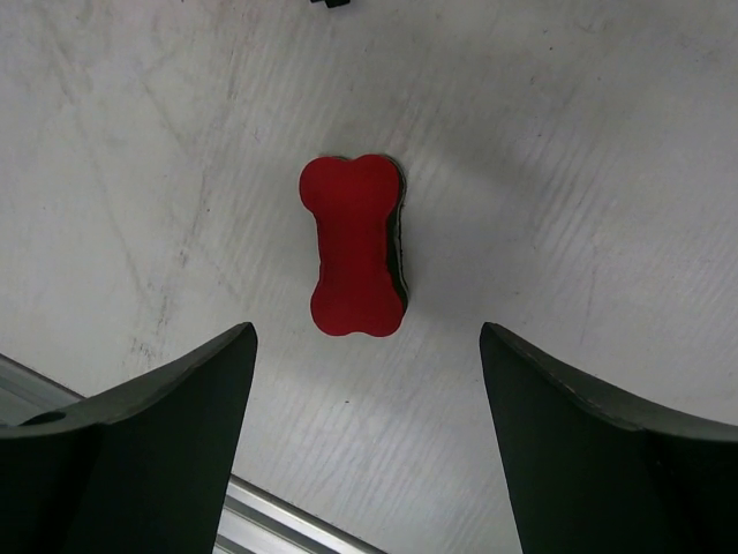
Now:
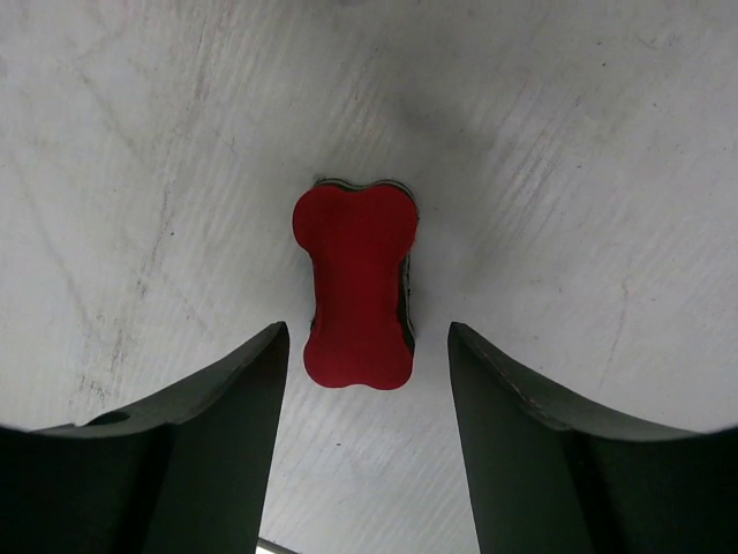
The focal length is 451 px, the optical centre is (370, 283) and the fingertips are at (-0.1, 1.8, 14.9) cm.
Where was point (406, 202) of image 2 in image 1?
[391, 168]
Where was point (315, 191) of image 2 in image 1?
[317, 160]
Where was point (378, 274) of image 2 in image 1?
[369, 228]
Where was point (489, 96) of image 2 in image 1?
[458, 80]
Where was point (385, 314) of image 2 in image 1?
[377, 265]
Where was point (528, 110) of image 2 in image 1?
[492, 90]
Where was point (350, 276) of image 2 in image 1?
[345, 231]
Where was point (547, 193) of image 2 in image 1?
[514, 160]
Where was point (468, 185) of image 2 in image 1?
[446, 157]
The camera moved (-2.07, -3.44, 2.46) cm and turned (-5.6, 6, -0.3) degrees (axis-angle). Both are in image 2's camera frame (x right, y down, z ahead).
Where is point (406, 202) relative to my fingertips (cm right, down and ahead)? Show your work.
Same point in image 1: (391, 168)
Lens distortion: small
Corrected for the turn = (391, 168) rotated by (5.6, -6, 0.3) degrees = (344, 120)
Disparity in y = 120 − 202 = -82 px
Pixels from centre = 120 − 283 = -163 px
Depth = (focal length × move down − pixels from centre × move ahead) / disparity = (451 × (-3.44) − (-163) × 2.46) / (-82) = (-1551.44 − (-400.98)) / (-82) = -1150.46 / (-82) = 14.0 cm
Right of the camera = (x − centre x) × depth / focal length = (406 − 370) × 14.0 / 451 = 1.1 cm
Down from the camera = (y − centre y) × depth / focal length = (202 − 283) × 14.0 / 451 = -2.5 cm
From the fingertips = (right, down, depth) − fingertips = (1.1, -2.5, 14.0) − (-0.1, 1.8, 14.9) = (1.2, -4.3, -0.9) cm
Between the fingers? no
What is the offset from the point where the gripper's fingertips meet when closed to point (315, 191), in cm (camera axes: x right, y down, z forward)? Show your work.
Same point in image 1: (317, 160)
Lens distortion: small
Corrected for the turn = (317, 160) rotated by (5.6, -6, 0.3) degrees = (267, 108)
Disparity in y = 108 − 191 = -83 px
Pixels from centre = 108 − 283 = -175 px
Depth = (focal length × move down − pixels from centre × move ahead) / disparity = (451 × (-3.44) − (-175) × 2.46) / (-83) = (-1551.44 − (-430.5)) / (-83) = -1120.94 / (-83) = 13.5 cm
Right of the camera = (x − centre x) × depth / focal length = (315 − 370) × 13.5 / 451 = -1.6 cm
Down from the camera = (y − centre y) × depth / focal length = (191 − 283) × 13.5 / 451 = -2.8 cm
From the fingertips = (right, down, depth) − fingertips = (-1.6, -2.8, 13.5) − (-0.1, 1.8, 14.9) = (-1.5, -4.6, -1.4) cm
Between the fingers? no
